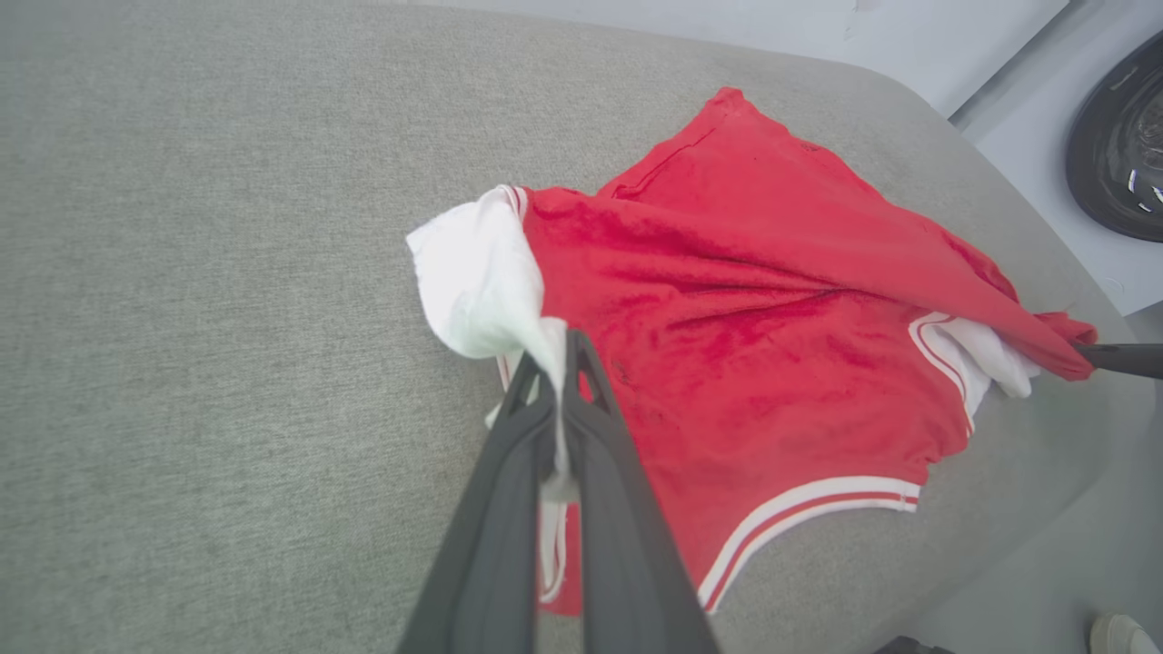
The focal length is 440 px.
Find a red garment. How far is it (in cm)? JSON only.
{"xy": [745, 275], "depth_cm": 24.4}
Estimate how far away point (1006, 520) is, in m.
0.25
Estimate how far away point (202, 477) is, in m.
0.15
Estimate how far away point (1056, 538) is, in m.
0.27
